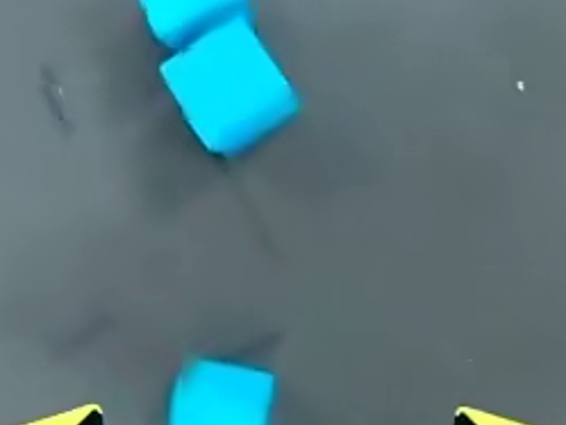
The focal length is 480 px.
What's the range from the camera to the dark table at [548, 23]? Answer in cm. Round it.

15

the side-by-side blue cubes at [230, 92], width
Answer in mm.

31

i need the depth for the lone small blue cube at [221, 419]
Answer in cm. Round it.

15

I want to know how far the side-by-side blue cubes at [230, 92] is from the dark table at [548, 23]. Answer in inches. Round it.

5

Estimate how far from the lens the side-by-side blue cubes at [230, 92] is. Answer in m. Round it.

0.14

